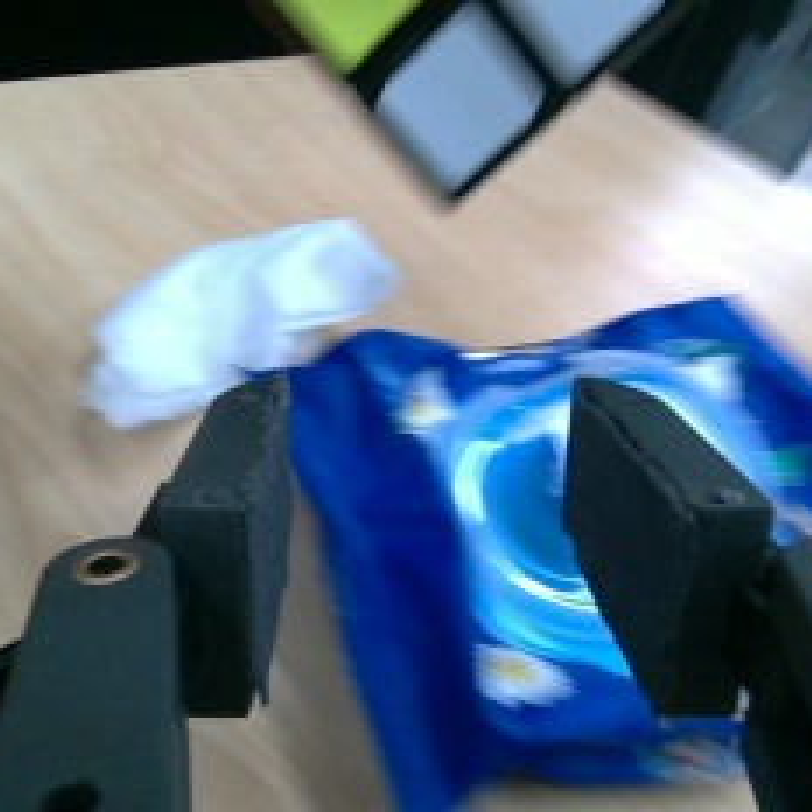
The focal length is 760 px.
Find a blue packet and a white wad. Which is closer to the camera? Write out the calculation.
Blue packet: pixel (523, 526), depth ~ 19.8 cm
White wad: pixel (232, 316), depth ~ 23.6 cm
Depths: 19.8 < 23.6
Closer to the camera: blue packet
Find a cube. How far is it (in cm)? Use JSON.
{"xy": [470, 40], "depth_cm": 11.6}
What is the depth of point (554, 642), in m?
0.183
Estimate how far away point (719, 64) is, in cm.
127.7
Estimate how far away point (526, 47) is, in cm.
11.8
